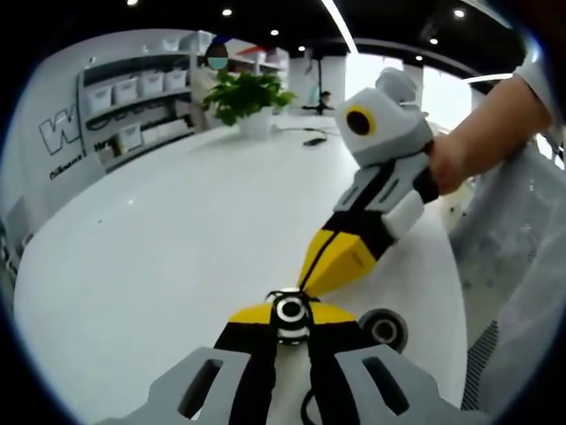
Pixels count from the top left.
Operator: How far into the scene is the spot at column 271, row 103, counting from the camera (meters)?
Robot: 0.635m
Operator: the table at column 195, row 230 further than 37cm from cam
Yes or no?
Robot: No
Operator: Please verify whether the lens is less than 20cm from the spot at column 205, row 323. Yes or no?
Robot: Yes
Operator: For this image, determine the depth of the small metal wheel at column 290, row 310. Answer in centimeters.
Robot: 12.0cm
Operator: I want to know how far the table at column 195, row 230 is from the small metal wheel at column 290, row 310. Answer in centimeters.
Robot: 16.8cm
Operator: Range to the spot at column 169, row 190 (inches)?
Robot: 13.2in
